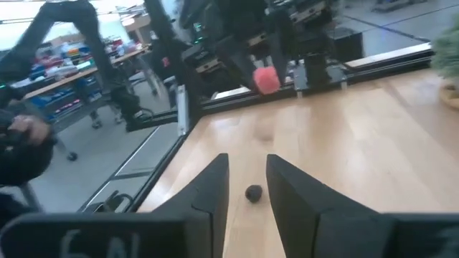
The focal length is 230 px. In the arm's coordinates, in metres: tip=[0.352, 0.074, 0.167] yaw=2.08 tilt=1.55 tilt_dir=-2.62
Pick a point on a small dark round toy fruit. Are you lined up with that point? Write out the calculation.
Small dark round toy fruit: pixel (254, 190)
Spot straight below the gripper: below the image
Gap right in the image ~ -0.022 m
Gap up in the image ~ 0.178 m
Image right, in the arm's axes = (cos(yaw), sin(yaw)) = (cos(2.08), sin(2.08)) = (-0.487, 0.873)
Image up, in the arm's axes = (-sin(yaw), cos(yaw)) = (-0.873, -0.487)
Move = gap right * image right + gap up * image up = -0.022 * (-0.487, 0.873) + 0.178 * (-0.873, -0.487) = (-0.145, -0.106) m
New position = tip + move = (0.352, 0.074) + (-0.145, -0.106) = (0.207, -0.032) m
Distance to move = sqrt((-0.145)**2 + (-0.106)**2) = 0.180 m
Lined up (within 0.02 m)? 0.180 >= 0.02, so no
